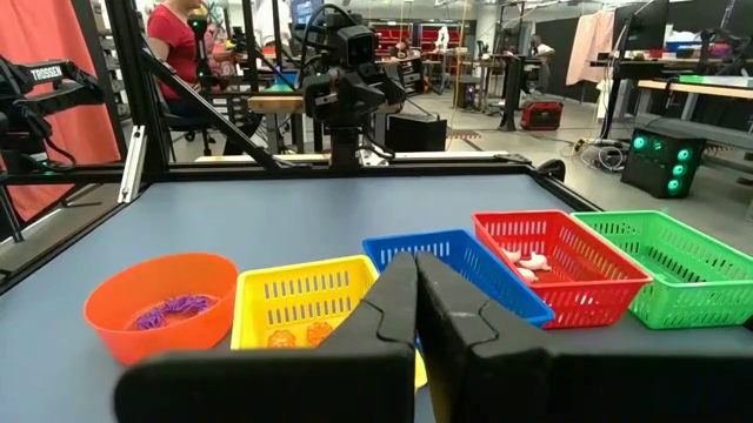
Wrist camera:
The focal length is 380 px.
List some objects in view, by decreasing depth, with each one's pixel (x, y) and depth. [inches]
- red toolbox: [537, 114], 162.2 in
- black computer tower: [662, 165], 107.6 in
- white plastic piece: [537, 262], 16.6 in
- blue plastic basket: [458, 248], 15.6 in
- green plastic basket: [700, 280], 15.0 in
- purple stringy object: [155, 317], 13.6 in
- yellow plastic basket: [293, 297], 13.1 in
- orange plastic bowl: [113, 308], 13.0 in
- orange plastic toy: [280, 338], 12.4 in
- red plastic basket: [588, 282], 12.1 in

